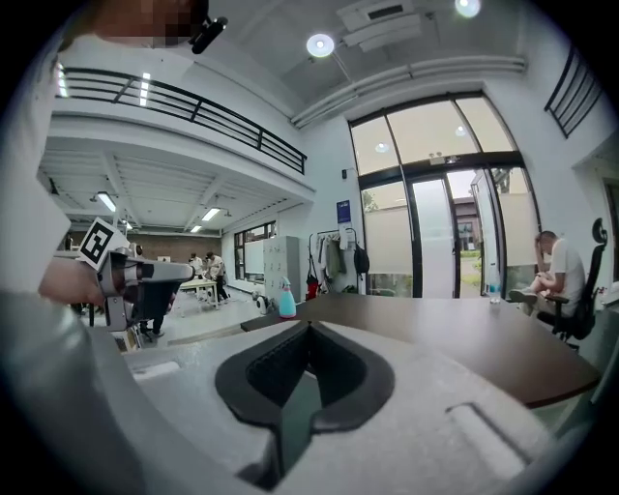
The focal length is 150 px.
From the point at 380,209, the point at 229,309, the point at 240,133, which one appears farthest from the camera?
the point at 229,309

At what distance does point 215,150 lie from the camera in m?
1.54

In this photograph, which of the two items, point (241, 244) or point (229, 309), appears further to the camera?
point (241, 244)

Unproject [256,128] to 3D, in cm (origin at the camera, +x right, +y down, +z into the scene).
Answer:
(-103.9, -234.6, 224.2)

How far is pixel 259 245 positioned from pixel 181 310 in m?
3.17

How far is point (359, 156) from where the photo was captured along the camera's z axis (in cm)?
287.1

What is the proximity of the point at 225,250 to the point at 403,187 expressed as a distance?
7078mm

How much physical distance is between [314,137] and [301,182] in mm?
1606

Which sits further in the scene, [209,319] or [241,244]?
[241,244]

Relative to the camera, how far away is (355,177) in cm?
275.8

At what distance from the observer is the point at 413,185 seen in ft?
7.43

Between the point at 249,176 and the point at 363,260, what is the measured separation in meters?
2.19

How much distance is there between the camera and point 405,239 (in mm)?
2405

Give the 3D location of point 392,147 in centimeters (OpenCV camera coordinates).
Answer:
(163.3, -211.0, 242.2)

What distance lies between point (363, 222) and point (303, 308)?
2.47 meters

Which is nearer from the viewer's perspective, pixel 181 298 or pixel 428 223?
pixel 428 223

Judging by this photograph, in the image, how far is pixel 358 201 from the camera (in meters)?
2.77

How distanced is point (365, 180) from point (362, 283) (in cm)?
206.7

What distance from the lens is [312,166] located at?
10.758 ft

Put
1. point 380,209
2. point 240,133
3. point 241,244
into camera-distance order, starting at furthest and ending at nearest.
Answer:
point 241,244 > point 380,209 > point 240,133

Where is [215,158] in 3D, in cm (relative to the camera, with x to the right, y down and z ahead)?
(-126.9, -123.3, 156.1)

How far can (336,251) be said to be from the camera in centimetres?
254.3

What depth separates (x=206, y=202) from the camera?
2867 millimetres
